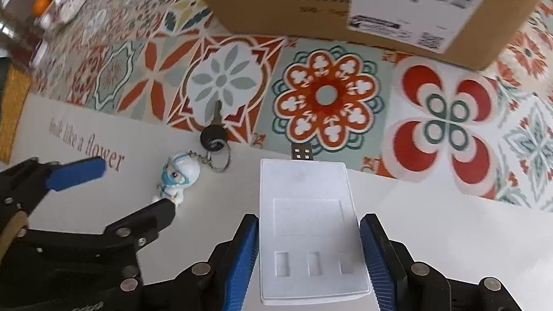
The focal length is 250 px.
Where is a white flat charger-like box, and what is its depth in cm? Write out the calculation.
Location: (311, 227)
Opposite edges: (258, 232), (358, 231)
Apparent size = sqrt((358 - 258)^2 + (232 - 231)^2) = 100 px
True size: about 4.6 cm
Depth = focal length * true size / apparent size = 250 * 4.6 / 100 = 11.5 cm
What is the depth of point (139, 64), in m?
0.229
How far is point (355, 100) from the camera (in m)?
0.178
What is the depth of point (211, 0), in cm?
16.0
